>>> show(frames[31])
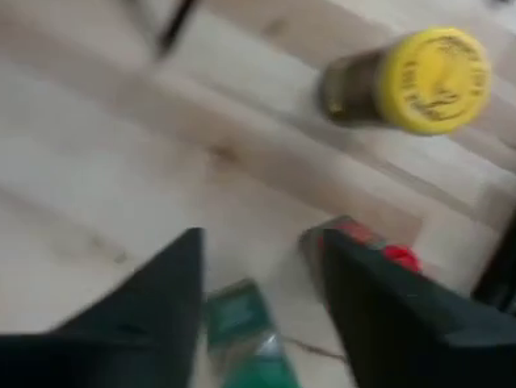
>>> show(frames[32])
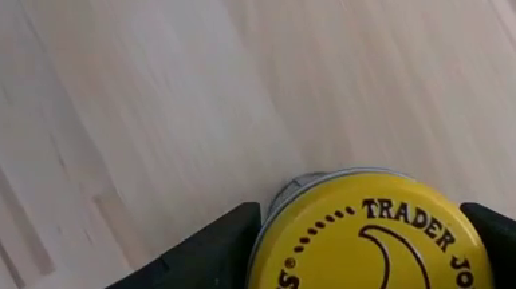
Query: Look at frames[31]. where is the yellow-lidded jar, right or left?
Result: right
